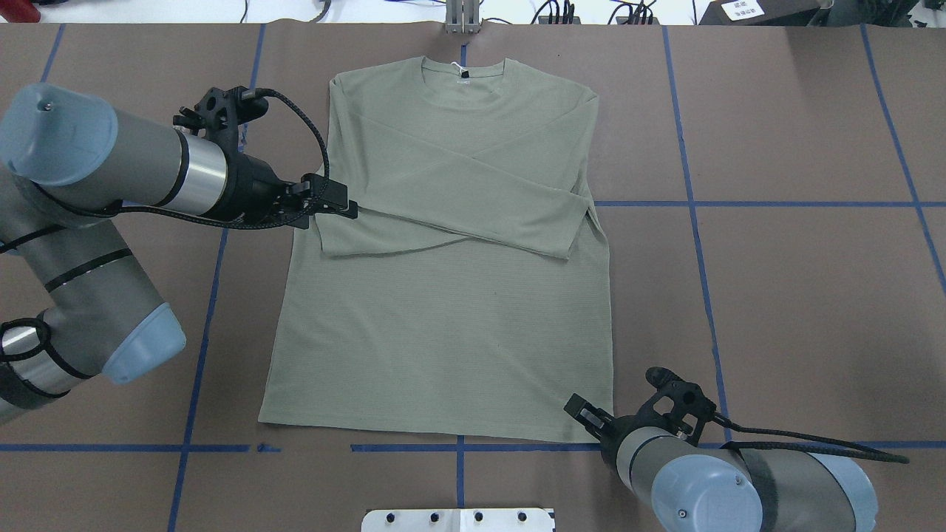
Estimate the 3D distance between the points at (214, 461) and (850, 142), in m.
1.197
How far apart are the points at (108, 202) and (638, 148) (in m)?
0.804
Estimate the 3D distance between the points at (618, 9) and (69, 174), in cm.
114.4
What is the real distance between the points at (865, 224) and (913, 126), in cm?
25.4
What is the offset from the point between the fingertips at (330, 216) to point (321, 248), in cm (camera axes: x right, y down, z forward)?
-7.0, 3.4, 19.7
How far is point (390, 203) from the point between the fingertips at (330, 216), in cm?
23.4
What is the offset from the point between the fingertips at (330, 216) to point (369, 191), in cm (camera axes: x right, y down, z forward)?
0.3, -6.5, 23.0
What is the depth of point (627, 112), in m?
0.974
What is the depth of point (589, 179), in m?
0.914
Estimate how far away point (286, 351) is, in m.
0.799
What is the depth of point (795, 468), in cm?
45.8
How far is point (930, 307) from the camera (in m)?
0.848
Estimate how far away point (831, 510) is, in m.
0.441
